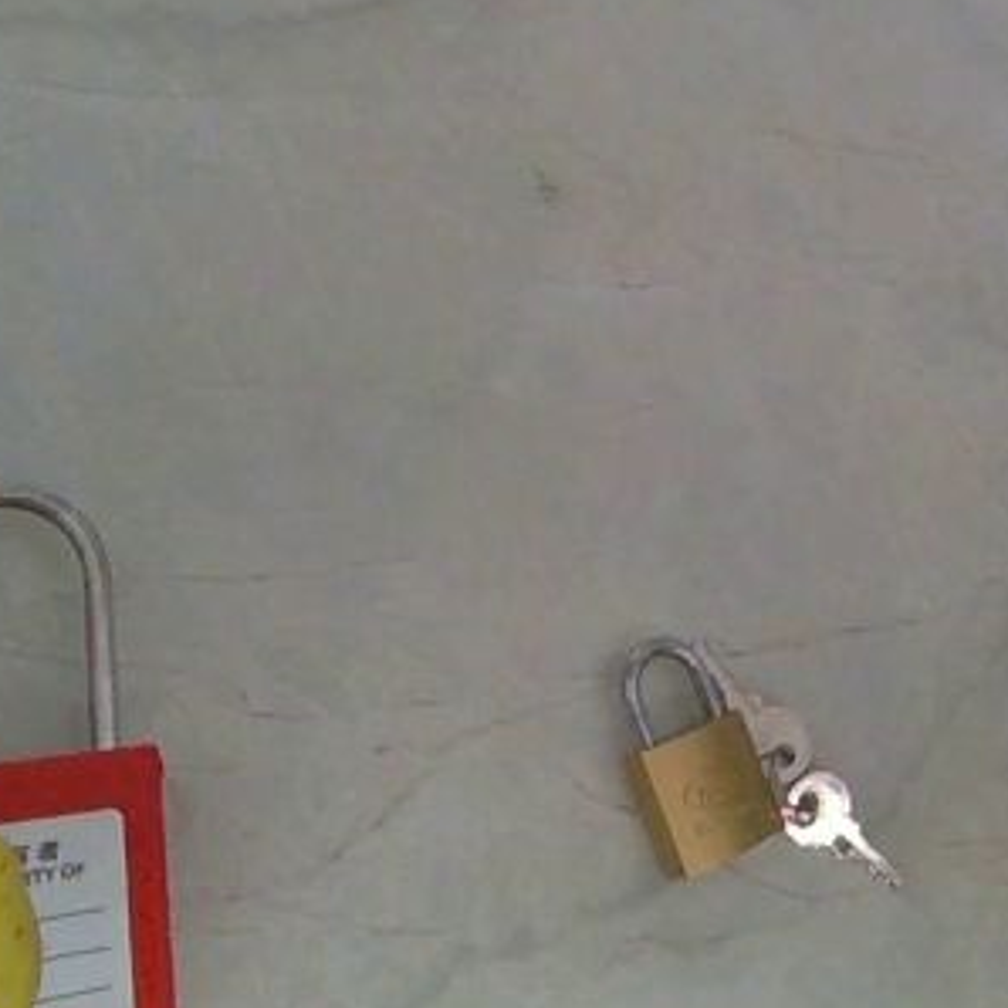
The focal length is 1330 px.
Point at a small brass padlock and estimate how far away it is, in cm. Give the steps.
Location: (712, 806)
Edge pixels: (644, 643), (729, 857)
Size in the image = sqrt((729 - 644)**2 + (857 - 643)**2) = 230 px
True size ~ 4.3 cm
Distance from the camera = focal length * true size / size in the image = 1330 * 4.3 / 230 = 24.9 cm
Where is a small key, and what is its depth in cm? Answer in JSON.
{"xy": [816, 806], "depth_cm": 26.7}
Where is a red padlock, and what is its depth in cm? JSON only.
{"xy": [79, 820], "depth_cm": 18.0}
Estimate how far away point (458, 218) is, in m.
0.268
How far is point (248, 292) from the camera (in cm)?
23.9
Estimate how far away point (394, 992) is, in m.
0.214
